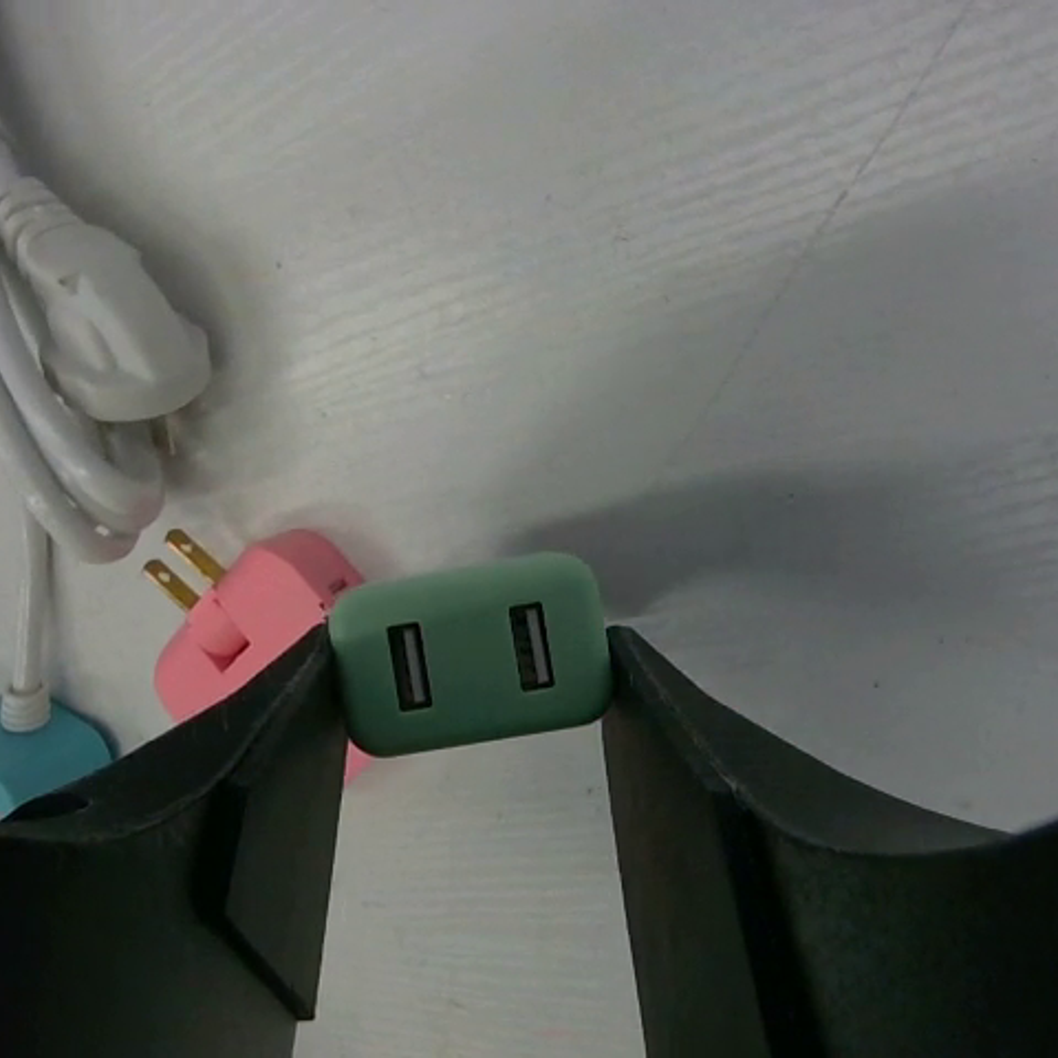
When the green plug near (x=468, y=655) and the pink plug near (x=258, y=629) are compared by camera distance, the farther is the pink plug.
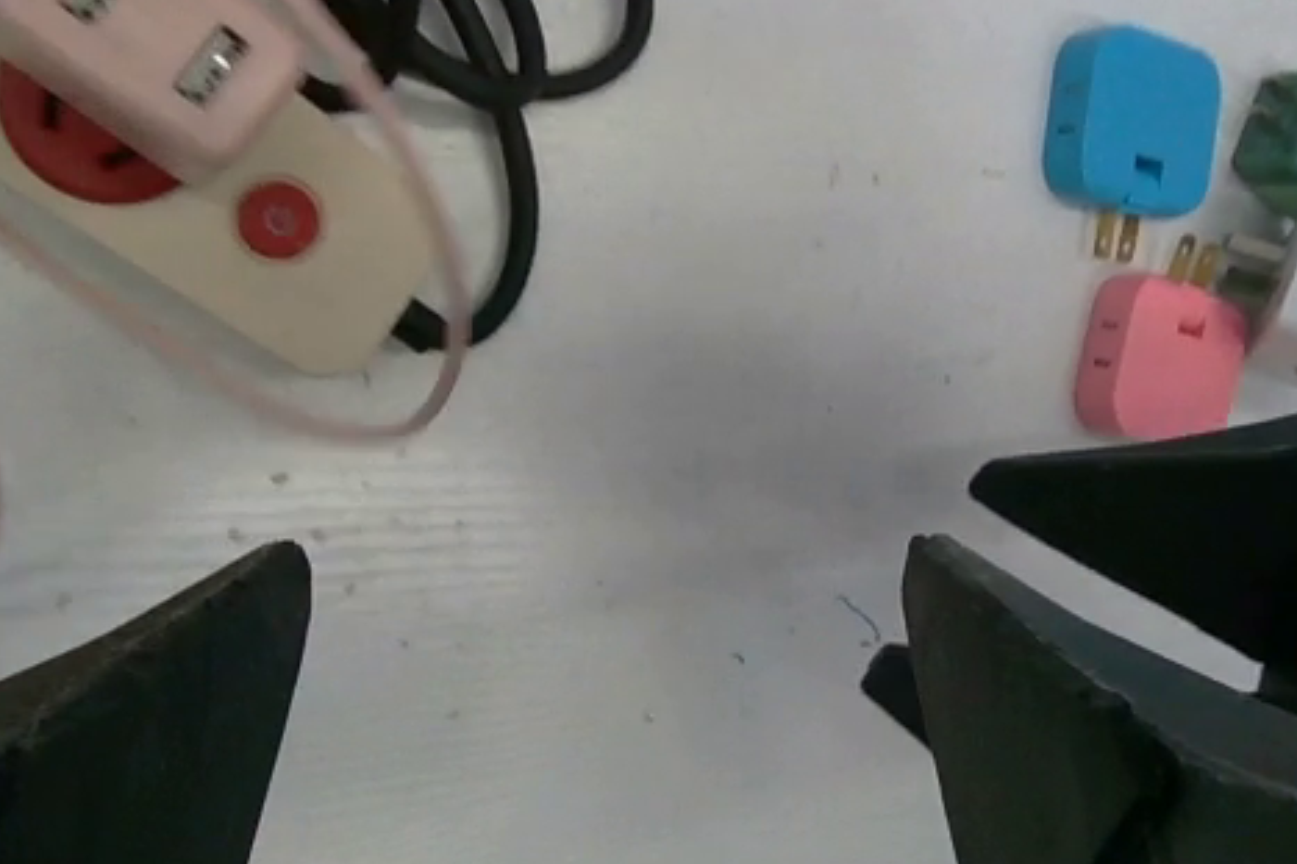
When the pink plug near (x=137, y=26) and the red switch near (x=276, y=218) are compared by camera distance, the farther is the red switch.
